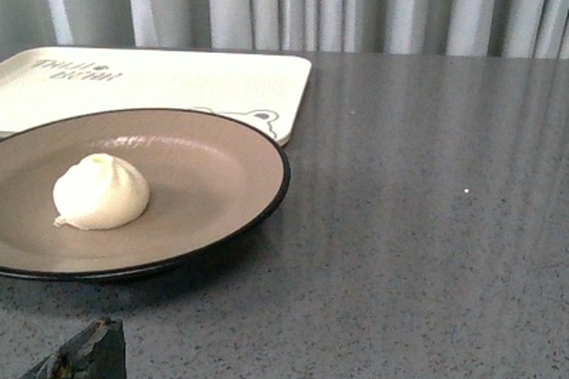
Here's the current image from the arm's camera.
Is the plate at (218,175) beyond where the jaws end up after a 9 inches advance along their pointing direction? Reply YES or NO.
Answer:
YES.
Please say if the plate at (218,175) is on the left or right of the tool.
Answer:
left
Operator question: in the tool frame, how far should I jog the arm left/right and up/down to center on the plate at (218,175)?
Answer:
Left by 2.6 inches, then down by 4.6 inches.
